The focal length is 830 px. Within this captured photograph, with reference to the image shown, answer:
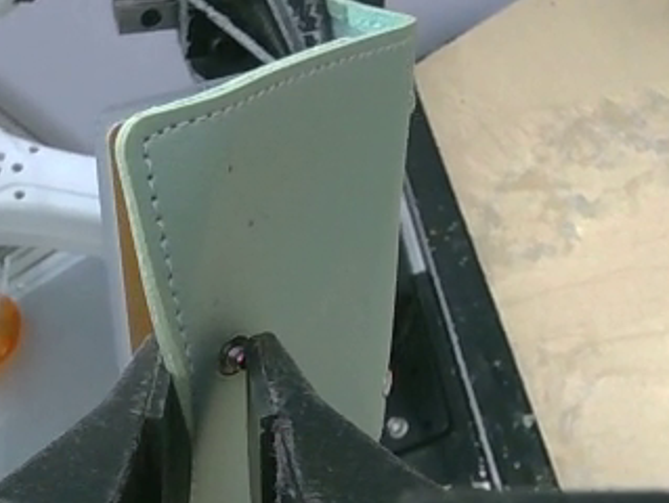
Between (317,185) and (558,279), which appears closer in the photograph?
(317,185)

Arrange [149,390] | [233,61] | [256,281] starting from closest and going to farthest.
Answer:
[149,390], [256,281], [233,61]

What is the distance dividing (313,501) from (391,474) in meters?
0.01

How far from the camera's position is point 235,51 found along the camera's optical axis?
0.23m

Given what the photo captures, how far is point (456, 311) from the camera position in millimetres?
594

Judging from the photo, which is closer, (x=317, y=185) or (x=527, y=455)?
(x=317, y=185)

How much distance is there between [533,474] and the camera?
0.51 meters

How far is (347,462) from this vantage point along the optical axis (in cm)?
8.7

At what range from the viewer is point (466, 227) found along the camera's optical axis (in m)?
0.63

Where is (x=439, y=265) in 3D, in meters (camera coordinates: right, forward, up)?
(0.075, 0.622, -0.010)

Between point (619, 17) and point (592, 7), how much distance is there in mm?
28

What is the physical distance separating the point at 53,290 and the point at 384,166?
78.9 centimetres

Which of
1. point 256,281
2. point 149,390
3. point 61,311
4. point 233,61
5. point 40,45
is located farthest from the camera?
point 61,311

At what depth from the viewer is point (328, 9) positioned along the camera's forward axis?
188 millimetres

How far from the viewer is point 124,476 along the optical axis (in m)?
0.08

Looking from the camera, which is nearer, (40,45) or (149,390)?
(149,390)

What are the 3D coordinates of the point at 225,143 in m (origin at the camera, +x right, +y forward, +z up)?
(-0.017, 0.123, 0.016)

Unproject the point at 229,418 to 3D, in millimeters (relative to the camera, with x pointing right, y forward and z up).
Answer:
(-18, 142, -29)

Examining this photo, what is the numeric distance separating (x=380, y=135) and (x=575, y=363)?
0.40 m

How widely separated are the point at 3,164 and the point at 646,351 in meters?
0.40

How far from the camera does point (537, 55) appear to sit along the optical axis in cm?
67.5

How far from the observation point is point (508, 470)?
51.9cm

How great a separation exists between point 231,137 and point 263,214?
1.7cm
